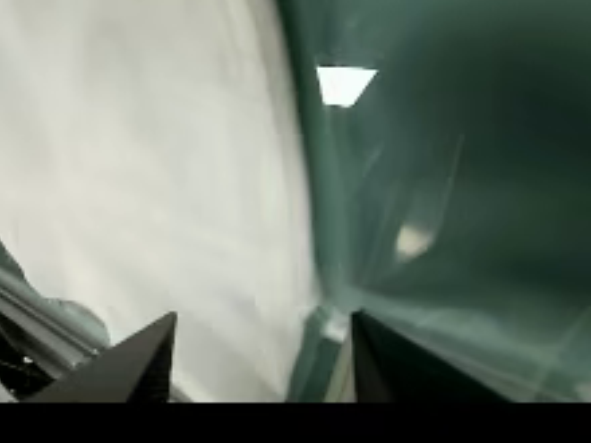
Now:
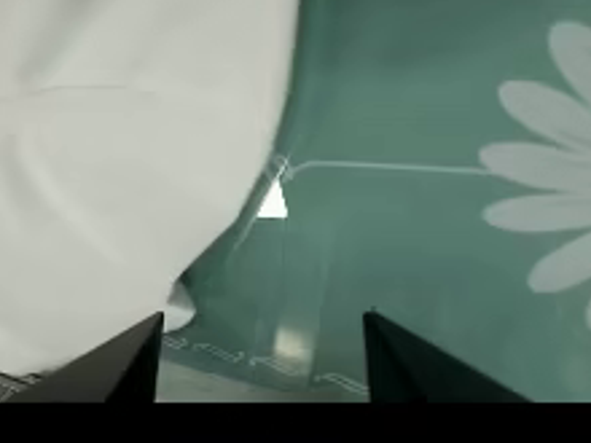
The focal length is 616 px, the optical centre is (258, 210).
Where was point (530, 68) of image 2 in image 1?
out of view
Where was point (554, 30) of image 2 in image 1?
out of view
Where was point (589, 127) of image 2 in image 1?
out of view
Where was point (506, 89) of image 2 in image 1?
out of view
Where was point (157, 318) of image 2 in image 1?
on the gripper
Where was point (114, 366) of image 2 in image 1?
on the gripper
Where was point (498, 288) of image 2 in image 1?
out of view
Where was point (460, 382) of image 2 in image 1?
on the gripper
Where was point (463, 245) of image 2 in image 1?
out of view
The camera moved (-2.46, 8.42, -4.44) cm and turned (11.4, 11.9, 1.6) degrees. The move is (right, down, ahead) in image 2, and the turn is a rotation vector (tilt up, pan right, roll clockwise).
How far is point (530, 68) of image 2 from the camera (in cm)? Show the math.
Same point in image 1: out of view, so can't triangulate
Estimated depth ≈ 16.6 cm
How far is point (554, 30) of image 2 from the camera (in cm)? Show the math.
Same point in image 1: out of view, so can't triangulate
Estimated depth ≈ 15.9 cm
